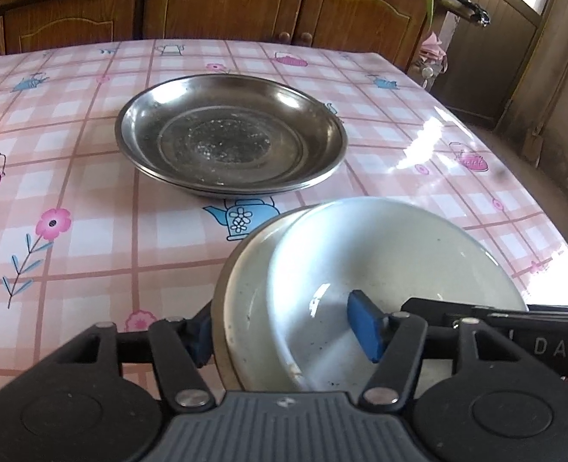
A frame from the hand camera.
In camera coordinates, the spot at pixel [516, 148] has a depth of 182.6 centimetres.
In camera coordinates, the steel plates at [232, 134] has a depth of 29.9 centimetres.
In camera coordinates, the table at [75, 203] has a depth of 21.3 centimetres.
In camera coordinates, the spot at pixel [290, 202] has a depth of 25.9 centimetres.
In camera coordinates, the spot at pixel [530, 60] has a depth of 145.2 centimetres.
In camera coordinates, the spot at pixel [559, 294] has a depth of 25.3 centimetres.
